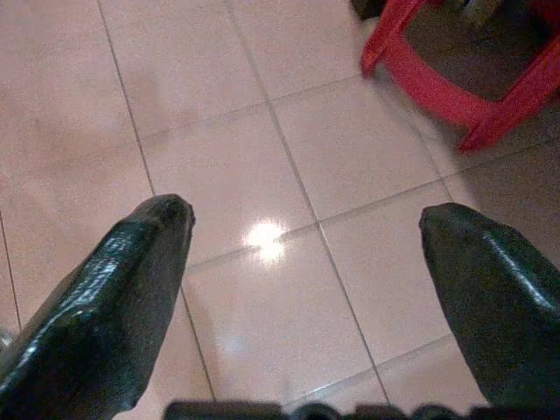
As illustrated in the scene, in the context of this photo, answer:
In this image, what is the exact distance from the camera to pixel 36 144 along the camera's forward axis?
2.632 ft

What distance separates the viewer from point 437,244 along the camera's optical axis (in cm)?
9.2

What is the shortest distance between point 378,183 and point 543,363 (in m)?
0.769

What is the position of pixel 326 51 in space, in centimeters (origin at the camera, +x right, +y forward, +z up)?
(11.9, 89.4, 39.2)

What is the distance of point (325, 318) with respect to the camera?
69.3 centimetres

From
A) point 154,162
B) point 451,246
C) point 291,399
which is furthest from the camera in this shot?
point 154,162

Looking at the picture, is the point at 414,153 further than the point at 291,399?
Yes

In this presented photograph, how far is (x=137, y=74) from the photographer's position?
33.38 inches

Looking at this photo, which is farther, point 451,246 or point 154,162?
point 154,162

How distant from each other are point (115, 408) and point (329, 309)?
26.31 inches

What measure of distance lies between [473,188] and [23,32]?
3.742 ft

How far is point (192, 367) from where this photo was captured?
651 mm

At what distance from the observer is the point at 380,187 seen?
80.0 cm

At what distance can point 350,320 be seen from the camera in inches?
27.34

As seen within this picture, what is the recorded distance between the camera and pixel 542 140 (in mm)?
860

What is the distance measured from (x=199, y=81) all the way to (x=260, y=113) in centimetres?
16.6

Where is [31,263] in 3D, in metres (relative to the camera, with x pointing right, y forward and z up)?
(-0.498, 0.712, -0.114)

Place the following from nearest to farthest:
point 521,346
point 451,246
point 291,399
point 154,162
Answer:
1. point 521,346
2. point 451,246
3. point 291,399
4. point 154,162

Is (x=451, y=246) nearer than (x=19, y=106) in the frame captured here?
Yes

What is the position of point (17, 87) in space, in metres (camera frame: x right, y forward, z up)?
(-0.616, 0.836, 0.282)

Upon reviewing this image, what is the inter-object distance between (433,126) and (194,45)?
2.019ft

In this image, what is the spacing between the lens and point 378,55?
788mm

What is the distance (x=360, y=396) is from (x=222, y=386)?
0.254 meters
